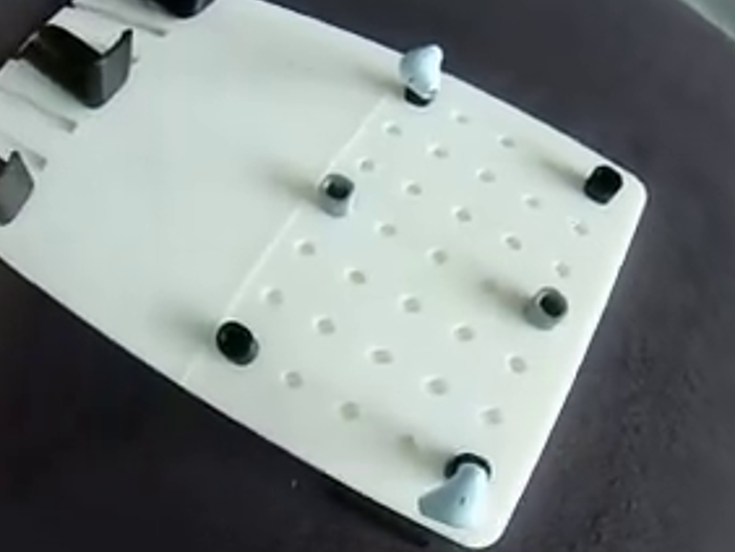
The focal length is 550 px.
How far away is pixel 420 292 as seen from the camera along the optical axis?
185 millimetres

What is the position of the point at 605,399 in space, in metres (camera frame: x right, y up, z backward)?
(0.085, -0.043, -0.180)

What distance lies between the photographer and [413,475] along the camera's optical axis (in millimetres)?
162

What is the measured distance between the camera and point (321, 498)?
0.535ft

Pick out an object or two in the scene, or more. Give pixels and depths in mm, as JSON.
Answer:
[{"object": "white board", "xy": [181, 209], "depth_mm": 193}, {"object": "stands", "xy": [76, 61], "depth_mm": 194}]

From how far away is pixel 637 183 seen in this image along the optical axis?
0.691ft

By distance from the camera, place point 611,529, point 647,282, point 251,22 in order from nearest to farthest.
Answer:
1. point 611,529
2. point 647,282
3. point 251,22

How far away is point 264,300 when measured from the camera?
181 millimetres

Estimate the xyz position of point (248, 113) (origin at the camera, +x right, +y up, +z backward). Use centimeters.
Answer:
(-4.8, 6.6, -21.1)

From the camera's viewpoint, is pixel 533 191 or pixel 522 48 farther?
pixel 522 48

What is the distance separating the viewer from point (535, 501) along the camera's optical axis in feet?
0.54

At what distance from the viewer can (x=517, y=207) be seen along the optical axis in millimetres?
200

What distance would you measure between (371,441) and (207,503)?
2.27 inches

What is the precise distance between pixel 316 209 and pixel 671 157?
0.535 ft

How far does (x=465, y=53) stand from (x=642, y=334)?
0.15 metres

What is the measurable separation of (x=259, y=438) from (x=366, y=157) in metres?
0.11

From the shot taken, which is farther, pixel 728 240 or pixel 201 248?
pixel 728 240

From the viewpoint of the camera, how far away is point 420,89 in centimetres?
19.0
